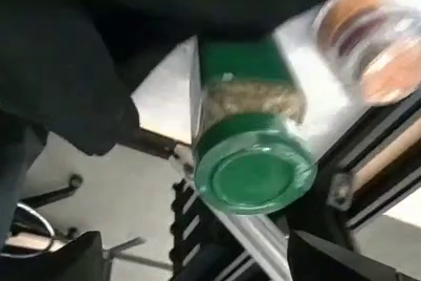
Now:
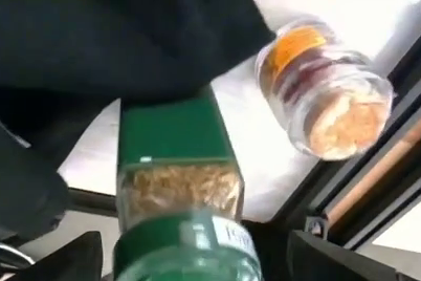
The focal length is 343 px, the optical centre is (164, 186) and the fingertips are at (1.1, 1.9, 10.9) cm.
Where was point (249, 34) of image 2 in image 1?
out of view
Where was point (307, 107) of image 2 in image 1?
[360, 55]
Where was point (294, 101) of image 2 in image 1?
[349, 51]
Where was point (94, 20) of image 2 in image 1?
out of view
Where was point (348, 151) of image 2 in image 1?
[391, 95]
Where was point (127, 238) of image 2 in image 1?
[212, 132]
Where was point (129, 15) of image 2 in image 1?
out of view
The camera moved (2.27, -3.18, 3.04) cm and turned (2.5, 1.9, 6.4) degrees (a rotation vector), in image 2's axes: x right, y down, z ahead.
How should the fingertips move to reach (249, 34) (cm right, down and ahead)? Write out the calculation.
Same point in image 1: out of view, so can't triangulate
Estimated depth ~ 11.2 cm
Right of the camera = (x - centre x) * depth / focal length = (249 - 164) * 11.2 / 343 = 2.8 cm
Down from the camera = (y - centre y) * depth / focal length = (34 - 186) * 11.2 / 343 = -5.0 cm
From the fingertips = (right, down, depth) - fingertips = (2.8, -5.0, 11.2) - (1.1, 1.9, 10.9) = (1.7, -6.9, 0.3) cm
Between the fingers? no
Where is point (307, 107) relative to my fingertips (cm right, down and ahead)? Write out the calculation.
Same point in image 1: (360, 55)
Lens distortion: small
Corrected for the turn = (360, 55) rotated by (-2.5, -1.9, -6.4) degrees = (328, 54)
Disparity in y = 54 - 107 = -53 px
Pixels from centre = 54 - 186 = -132 px
Depth = (focal length * move down - pixels from centre * move ahead) / disparity = (343 * (-3.18) - (-132) * 3.04) / (-53) = (-1090.74 - (-401.28)) / (-53) = -689.46 / (-53) = 13.0 cm
Right of the camera = (x - centre x) * depth / focal length = (307 - 164) * 13.0 / 343 = 5.4 cm
Down from the camera = (y - centre y) * depth / focal length = (107 - 186) * 13.0 / 343 = -3.0 cm
From the fingertips = (right, down, depth) - fingertips = (5.4, -3.0, 13.0) - (1.1, 1.9, 10.9) = (4.3, -4.9, 2.1) cm
Between the fingers? no
